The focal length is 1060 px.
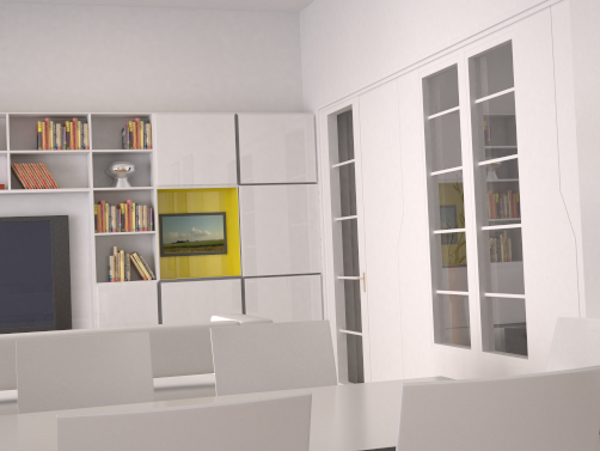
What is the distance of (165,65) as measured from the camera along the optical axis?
9806 mm

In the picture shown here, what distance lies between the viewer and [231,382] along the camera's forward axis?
4.02 m

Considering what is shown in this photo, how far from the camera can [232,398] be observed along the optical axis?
3551 millimetres

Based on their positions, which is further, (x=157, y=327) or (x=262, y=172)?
(x=262, y=172)

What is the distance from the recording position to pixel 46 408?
151 inches

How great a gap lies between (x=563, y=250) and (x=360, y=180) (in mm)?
3240

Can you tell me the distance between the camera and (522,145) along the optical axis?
5.93m

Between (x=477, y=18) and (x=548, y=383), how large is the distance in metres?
4.60

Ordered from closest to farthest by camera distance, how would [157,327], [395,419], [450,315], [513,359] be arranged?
[395,419] < [157,327] < [513,359] < [450,315]

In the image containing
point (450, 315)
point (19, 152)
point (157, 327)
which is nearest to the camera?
point (157, 327)

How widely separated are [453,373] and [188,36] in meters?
4.48

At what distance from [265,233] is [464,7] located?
358 cm

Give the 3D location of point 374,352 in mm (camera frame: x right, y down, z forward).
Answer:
(598, 1008, 8442)

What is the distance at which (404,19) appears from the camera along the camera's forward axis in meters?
7.59

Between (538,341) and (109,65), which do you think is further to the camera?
(109,65)

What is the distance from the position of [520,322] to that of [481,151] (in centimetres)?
112

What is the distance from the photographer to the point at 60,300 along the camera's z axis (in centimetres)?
932

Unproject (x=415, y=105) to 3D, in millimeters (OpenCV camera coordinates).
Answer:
(817, -847, 7451)

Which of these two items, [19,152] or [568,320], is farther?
[19,152]

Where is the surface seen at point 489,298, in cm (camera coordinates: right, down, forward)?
(118, 45, 652)

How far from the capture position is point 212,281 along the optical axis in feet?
31.0

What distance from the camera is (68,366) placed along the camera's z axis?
392cm

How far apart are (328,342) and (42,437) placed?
1447 millimetres
